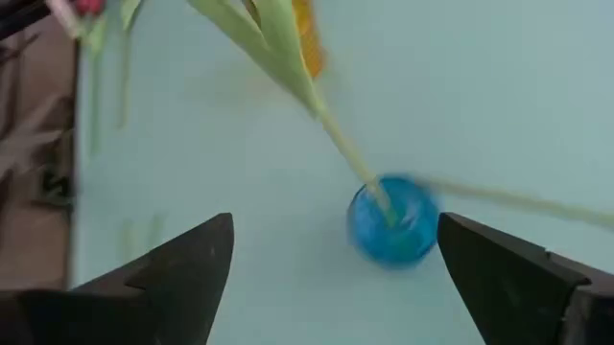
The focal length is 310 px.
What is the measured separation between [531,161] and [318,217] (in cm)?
20.6

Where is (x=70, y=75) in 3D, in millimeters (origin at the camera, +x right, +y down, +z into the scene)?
(-409, -164, 519)

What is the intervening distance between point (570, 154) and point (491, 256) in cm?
27.2

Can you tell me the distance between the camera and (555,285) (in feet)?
0.203

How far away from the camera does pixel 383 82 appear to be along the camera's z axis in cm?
35.2

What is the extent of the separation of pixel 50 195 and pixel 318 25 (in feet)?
1.316

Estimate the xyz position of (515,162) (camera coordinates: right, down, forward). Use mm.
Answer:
(187, -9, 286)

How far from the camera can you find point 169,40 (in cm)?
47.8

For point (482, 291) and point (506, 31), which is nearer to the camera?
point (482, 291)

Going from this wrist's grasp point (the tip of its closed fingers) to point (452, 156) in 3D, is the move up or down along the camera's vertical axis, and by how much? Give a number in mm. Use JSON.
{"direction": "up", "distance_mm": 34}

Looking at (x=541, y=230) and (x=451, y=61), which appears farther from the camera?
(x=451, y=61)

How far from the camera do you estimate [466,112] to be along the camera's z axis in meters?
0.314

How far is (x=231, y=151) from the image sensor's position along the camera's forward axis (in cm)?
37.5

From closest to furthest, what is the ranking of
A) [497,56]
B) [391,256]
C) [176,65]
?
[391,256], [497,56], [176,65]

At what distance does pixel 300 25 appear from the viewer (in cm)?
30.7

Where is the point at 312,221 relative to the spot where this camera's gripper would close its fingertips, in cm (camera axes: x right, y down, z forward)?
(-1.1, 3.2, 20.9)

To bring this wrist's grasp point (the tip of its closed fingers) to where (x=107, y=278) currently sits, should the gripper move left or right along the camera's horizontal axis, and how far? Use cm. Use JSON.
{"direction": "left", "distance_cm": 5.2}

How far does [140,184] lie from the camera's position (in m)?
0.396

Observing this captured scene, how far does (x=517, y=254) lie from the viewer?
0.241ft

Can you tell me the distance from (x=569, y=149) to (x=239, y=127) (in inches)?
13.39

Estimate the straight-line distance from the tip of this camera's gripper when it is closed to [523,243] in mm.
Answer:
53

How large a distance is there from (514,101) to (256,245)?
298 millimetres

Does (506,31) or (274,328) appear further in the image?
(506,31)

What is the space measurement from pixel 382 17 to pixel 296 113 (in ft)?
0.530

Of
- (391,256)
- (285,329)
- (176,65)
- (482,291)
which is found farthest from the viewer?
(176,65)

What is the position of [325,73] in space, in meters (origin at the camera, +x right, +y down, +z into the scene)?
(0.015, -0.120, 0.377)

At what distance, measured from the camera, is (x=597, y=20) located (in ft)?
1.016
